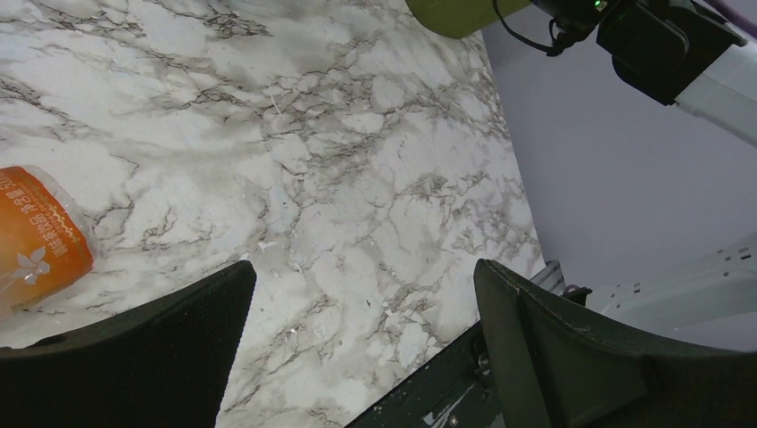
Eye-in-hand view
Question: Check: the small orange-label bottle near [48, 250] lies to the left of the end effector? (Y/N)
Answer: Y

Question: how far do the fingers have to go forward to get to the small orange-label bottle near [48, 250]
Round it. Say it as you would aloud.
Answer: Two centimetres

